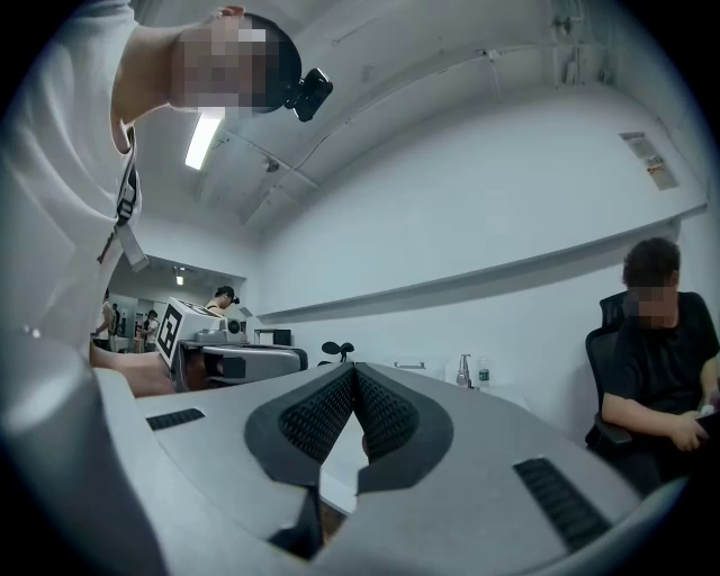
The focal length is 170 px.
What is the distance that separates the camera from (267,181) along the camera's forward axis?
2134mm

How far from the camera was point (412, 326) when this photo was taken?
1.22 metres

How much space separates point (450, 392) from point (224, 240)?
3433mm

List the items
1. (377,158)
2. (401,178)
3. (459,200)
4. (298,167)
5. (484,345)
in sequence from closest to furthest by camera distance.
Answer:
(484,345), (459,200), (401,178), (377,158), (298,167)

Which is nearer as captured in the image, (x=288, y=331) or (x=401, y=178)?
(x=401, y=178)

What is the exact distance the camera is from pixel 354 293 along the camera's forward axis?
1.42 metres

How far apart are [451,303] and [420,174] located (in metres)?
1.05

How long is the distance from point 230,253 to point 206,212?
0.87 meters

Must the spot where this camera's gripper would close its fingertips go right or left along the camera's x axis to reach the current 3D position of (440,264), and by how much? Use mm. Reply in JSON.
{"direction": "right", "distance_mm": 562}

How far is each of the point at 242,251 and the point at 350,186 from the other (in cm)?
227.5

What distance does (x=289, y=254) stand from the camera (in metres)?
2.22

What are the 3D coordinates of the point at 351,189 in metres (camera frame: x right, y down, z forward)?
(-0.034, -1.011, 1.699)

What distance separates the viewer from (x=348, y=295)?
1.47 m

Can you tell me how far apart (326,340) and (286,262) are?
1209 millimetres

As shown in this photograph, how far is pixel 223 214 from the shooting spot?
98.39 inches

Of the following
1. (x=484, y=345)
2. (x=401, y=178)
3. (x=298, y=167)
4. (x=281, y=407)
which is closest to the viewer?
(x=281, y=407)

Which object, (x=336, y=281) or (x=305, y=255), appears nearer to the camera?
(x=336, y=281)

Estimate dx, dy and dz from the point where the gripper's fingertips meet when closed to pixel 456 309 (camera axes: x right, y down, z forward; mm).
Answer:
(693, 128, 938)

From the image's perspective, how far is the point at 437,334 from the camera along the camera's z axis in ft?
3.58

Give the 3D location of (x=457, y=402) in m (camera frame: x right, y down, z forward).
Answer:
(0.049, 0.057, 0.064)

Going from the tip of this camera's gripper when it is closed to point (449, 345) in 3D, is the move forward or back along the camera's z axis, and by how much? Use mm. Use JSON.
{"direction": "forward", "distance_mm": 919}

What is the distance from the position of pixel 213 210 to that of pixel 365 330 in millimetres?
3208

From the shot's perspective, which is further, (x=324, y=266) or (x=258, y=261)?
(x=258, y=261)

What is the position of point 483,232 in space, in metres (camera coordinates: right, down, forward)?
(0.795, -0.316, 0.884)

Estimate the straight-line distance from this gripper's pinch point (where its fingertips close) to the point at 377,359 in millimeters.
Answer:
1375

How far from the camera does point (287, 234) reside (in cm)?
238.7

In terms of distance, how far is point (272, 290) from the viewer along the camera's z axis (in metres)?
2.35
